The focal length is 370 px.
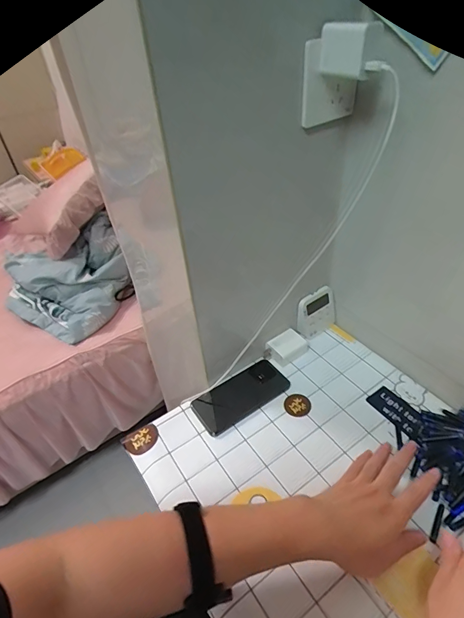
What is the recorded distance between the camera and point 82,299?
43.48 inches

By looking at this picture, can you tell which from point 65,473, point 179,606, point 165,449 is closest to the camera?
point 179,606

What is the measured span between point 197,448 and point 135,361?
0.60 m

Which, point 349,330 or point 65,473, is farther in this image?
point 65,473

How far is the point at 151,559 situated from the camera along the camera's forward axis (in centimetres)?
31.4

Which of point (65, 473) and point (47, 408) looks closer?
point (47, 408)

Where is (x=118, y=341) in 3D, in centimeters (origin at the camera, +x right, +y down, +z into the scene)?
(-32.0, 9.1, 104.6)

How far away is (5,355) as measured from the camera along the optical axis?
1.16 m

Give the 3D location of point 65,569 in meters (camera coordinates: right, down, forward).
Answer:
(-0.128, 0.201, 0.286)

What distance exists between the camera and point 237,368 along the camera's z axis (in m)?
0.62

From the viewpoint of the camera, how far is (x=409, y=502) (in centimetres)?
41.9

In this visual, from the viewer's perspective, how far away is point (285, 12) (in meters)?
0.41

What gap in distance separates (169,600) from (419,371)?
459 millimetres

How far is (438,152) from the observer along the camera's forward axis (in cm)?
43.3

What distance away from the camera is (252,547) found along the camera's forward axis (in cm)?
32.6

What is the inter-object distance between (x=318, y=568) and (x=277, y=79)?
0.57 m

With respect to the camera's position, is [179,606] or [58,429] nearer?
[179,606]

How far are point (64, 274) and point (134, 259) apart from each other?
0.23 metres

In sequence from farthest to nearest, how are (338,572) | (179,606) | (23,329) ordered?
(23,329)
(338,572)
(179,606)

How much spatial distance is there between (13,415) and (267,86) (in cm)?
94.7

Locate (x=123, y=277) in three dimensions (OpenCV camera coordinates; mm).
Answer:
(-339, -99, 1163)

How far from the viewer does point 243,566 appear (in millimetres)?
332

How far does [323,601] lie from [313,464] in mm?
148
